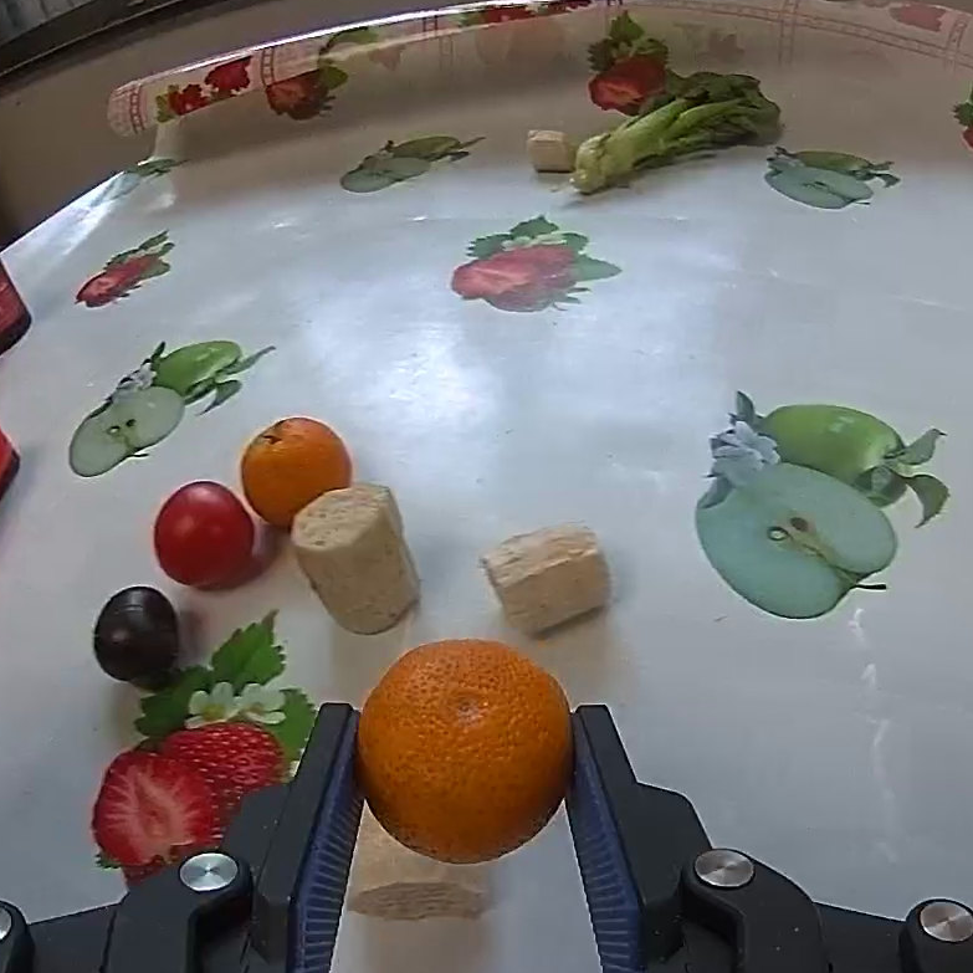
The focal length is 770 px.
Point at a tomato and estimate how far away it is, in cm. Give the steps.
Pixel: (206, 539)
Edge pixels: (205, 481), (205, 589)
Size in the image = 589 - 481 = 108 px
True size ≈ 3.3 cm
Depth = focal length * true size / size in the image = 770 * 3.3 / 108 = 23.5 cm
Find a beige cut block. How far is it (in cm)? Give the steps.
Pixel: (352, 556)
Edge pixels: (334, 490), (375, 633)
Size in the image = sqrt((375 - 334)^2 + (633 - 490)^2) = 149 px
True size ≈ 4.0 cm
Depth = focal length * true size / size in the image = 770 * 4.0 / 149 = 20.7 cm
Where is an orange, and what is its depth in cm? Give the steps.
Pixel: (462, 736)
Edge pixels: (357, 750), (571, 750)
Size in the image = 571 - 357 = 214 px
True size ≈ 3.1 cm
Depth = focal length * true size / size in the image = 770 * 3.1 / 214 = 11.2 cm
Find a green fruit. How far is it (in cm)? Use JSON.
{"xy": [794, 539], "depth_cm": 20.3}
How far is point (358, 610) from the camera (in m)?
0.202
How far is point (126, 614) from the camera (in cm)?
20.1
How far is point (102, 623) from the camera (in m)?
0.203
